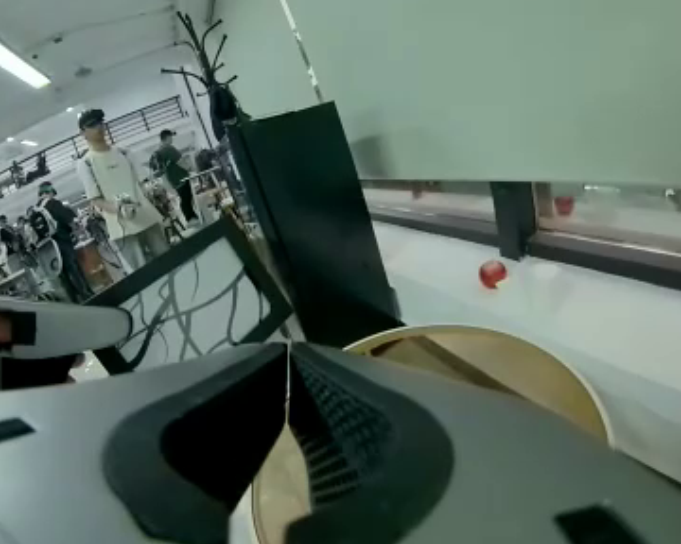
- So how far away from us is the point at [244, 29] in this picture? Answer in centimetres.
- 150.7 cm.
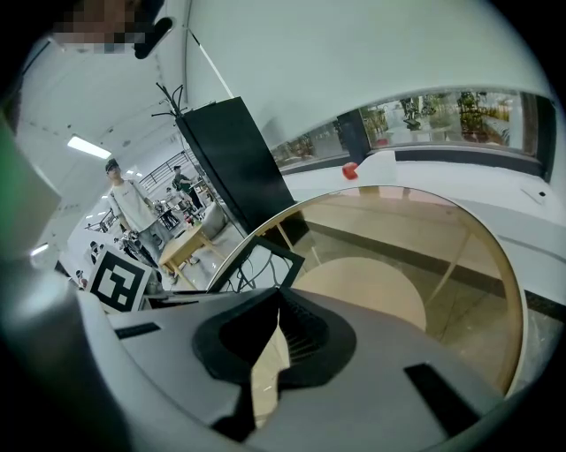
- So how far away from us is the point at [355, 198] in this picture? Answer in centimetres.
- 39.2 cm.
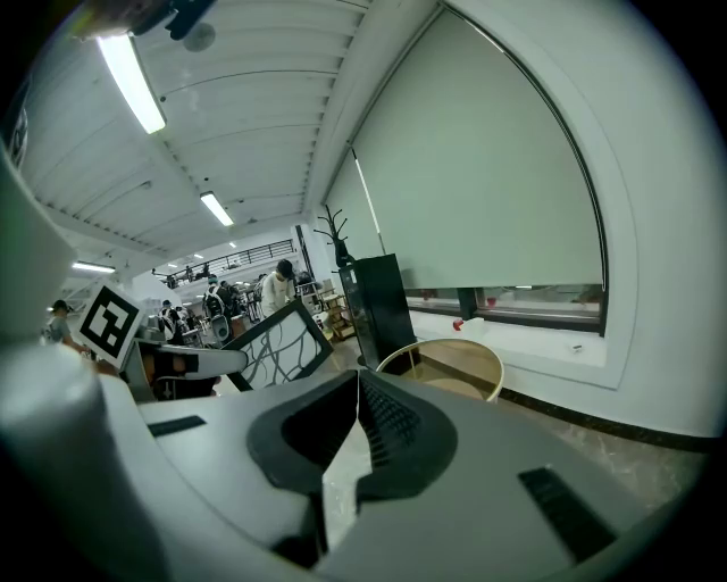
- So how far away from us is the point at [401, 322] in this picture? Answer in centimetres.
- 142.6 cm.
